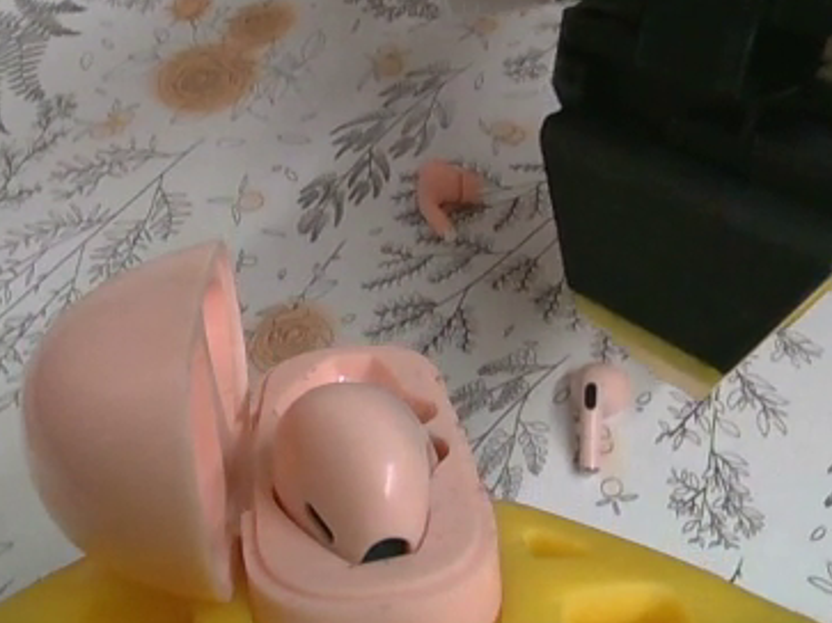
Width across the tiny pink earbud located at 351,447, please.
12 millimeters

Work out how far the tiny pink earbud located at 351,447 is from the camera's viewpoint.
67 millimeters

